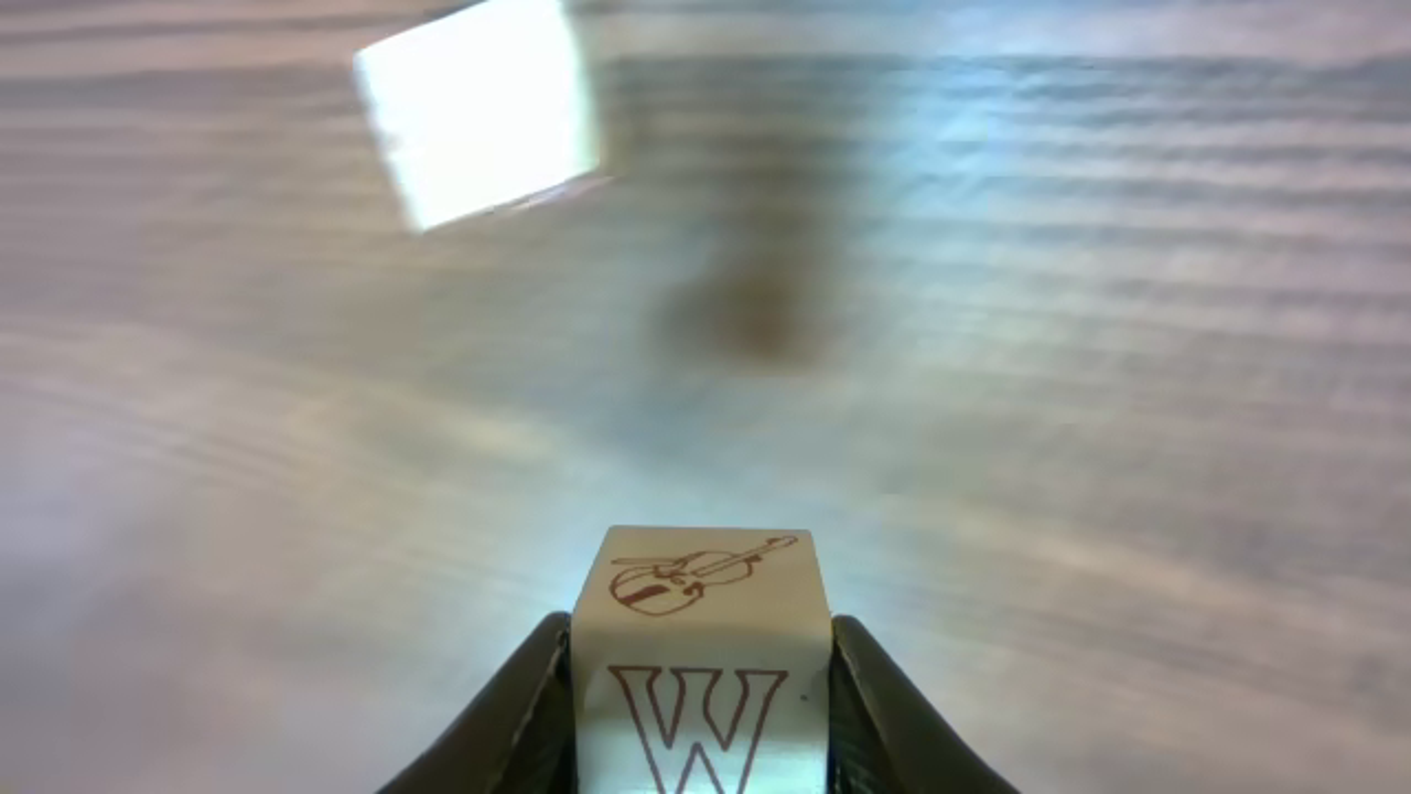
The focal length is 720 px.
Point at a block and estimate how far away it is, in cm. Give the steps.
Position in the image: (702, 629)
Edges: (572, 660), (827, 660)
Span in the image = 827 - 572 = 255 px
True span ~ 2.9 cm
Distance from the camera = focal length * true span / span in the image = 720 * 2.9 / 255 = 8.2 cm
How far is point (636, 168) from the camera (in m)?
0.144
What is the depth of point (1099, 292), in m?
0.140
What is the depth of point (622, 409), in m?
0.158
